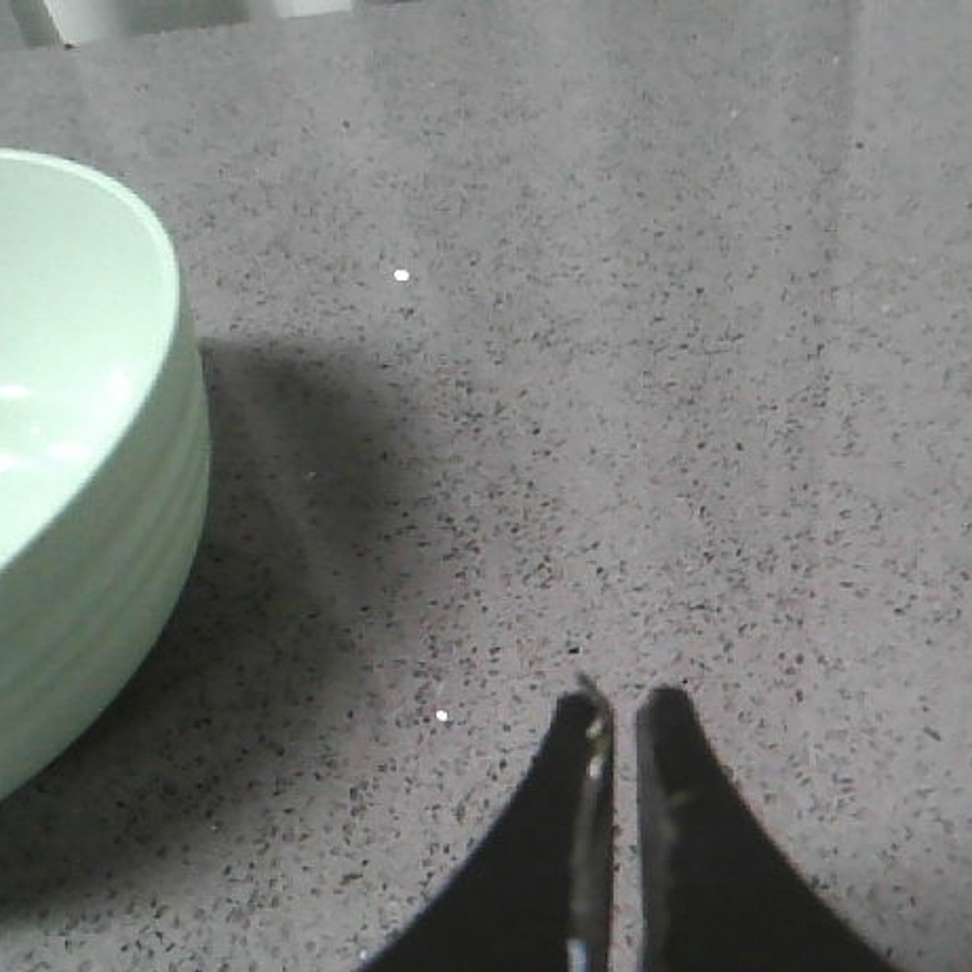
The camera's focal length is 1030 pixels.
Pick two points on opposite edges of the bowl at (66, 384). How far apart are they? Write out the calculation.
Actual span: about 14.1 cm
Edge pixels: (68, 163), (68, 743)
Apparent span = 743 - 163 = 580 px
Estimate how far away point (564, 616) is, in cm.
27.3
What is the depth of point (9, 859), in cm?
23.9
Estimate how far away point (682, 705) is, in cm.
10.4
